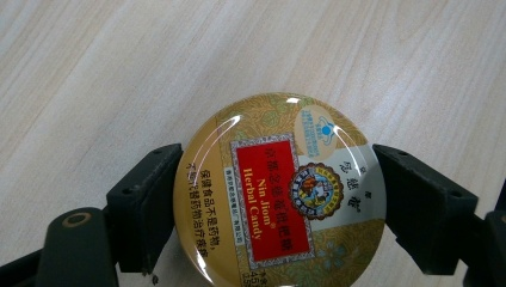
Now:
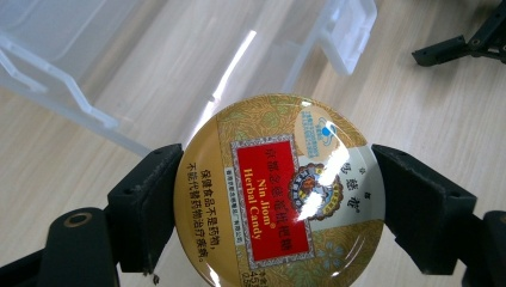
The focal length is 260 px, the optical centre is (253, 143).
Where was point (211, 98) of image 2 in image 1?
out of view
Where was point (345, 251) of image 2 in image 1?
moved
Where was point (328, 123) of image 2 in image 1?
moved
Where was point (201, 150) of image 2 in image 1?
moved
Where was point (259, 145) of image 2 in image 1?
moved
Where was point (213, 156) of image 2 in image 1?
moved
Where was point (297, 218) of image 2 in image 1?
moved
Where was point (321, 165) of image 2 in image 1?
moved
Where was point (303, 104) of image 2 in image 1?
moved
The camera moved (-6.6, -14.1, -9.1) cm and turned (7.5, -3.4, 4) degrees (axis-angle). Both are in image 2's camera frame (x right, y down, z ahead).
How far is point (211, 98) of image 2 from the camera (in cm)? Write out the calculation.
Same point in image 1: out of view, so can't triangulate
Estimated depth ≈ 25.9 cm
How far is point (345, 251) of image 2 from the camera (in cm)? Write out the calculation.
Same point in image 1: it moved, so can't triangulate
Estimated depth ≈ 7.7 cm
